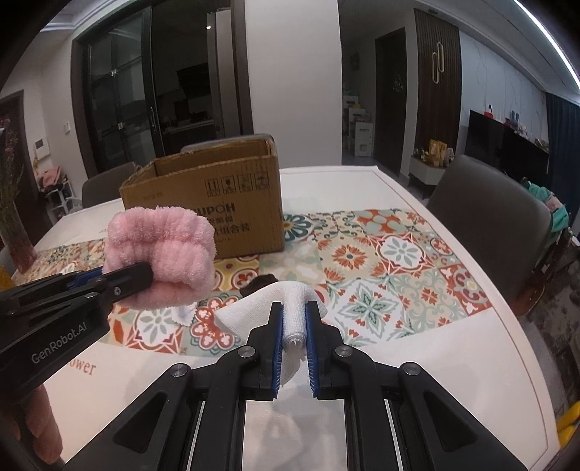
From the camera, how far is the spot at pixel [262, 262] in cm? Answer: The distance from the camera to the spot at pixel [262, 262] is 33.3 centimeters.
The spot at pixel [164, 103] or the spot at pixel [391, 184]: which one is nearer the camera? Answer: Of the two, the spot at pixel [164, 103] and the spot at pixel [391, 184], the one nearest the camera is the spot at pixel [391, 184].
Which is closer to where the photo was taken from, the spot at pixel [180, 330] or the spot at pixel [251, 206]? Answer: Weighing the spot at pixel [180, 330] against the spot at pixel [251, 206] for camera distance, the nearer is the spot at pixel [180, 330].
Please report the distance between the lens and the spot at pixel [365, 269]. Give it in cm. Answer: Judging by eye, the spot at pixel [365, 269] is 31.1 centimeters from the camera.
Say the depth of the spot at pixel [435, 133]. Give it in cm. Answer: Relative to the camera, the spot at pixel [435, 133] sits at a depth of 195.4 centimeters.
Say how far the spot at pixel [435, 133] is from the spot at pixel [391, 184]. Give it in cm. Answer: The actual distance between the spot at pixel [435, 133] and the spot at pixel [391, 184] is close to 228.4 centimeters.
